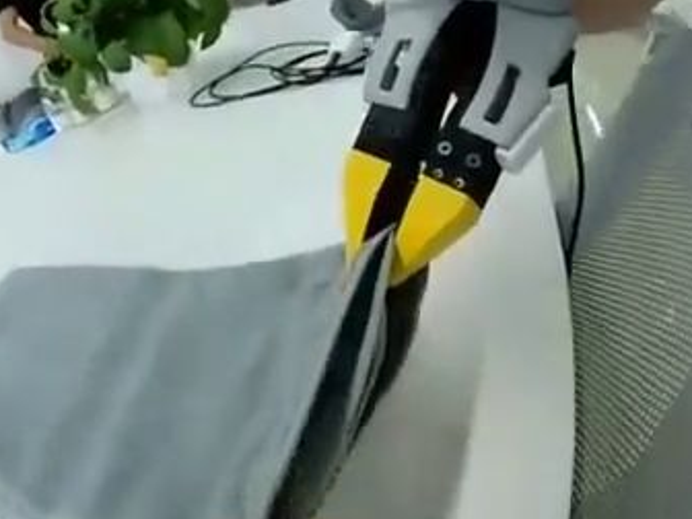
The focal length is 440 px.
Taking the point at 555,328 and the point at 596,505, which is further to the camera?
the point at 555,328

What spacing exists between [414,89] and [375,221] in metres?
0.06

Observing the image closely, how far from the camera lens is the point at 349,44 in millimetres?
597

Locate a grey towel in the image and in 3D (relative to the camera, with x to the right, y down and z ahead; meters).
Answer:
[136,390], at (-0.117, 0.071, 0.216)

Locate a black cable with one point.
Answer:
[268,71]

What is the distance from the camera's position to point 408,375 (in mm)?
213

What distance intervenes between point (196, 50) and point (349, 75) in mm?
313

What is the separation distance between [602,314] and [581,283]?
0.107 ft

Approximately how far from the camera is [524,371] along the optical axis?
20.6 cm

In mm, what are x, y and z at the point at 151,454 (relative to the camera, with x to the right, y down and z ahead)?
(-96, 94, 184)

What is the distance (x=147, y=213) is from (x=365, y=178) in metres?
0.28

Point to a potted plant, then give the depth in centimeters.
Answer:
(141, 15), 53.3 centimeters

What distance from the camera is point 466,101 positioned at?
16.1 centimetres

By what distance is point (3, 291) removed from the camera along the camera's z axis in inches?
12.17

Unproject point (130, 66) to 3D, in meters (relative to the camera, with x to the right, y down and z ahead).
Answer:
(-0.313, -0.310, 0.565)

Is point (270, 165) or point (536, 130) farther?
point (270, 165)

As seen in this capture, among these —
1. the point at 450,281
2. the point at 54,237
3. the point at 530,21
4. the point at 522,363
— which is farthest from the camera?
the point at 54,237

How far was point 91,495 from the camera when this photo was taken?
166 millimetres

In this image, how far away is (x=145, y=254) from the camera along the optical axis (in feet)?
1.07

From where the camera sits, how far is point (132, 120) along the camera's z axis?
24.55 inches
